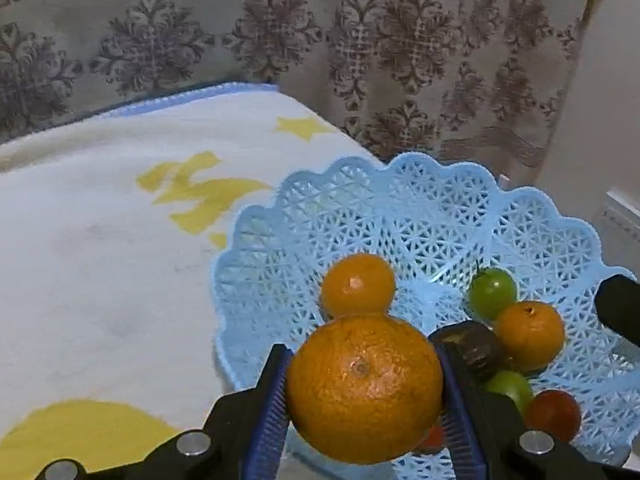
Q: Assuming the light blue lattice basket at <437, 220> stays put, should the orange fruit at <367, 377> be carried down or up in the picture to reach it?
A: up
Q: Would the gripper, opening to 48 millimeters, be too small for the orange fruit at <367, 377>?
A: no
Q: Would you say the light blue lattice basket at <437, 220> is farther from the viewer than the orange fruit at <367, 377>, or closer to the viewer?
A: farther
